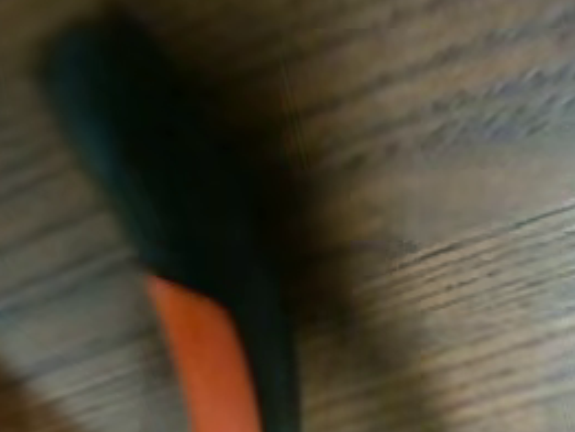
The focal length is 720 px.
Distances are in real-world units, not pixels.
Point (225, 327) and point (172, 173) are 0.7 inches apart.
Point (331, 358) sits 3.9 inches from the camera.
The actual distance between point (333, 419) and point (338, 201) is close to 1.3 inches.
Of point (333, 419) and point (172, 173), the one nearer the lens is point (172, 173).
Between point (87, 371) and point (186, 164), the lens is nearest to point (186, 164).
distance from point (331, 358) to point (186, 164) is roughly 1.5 inches
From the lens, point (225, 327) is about 3.1 inches away.
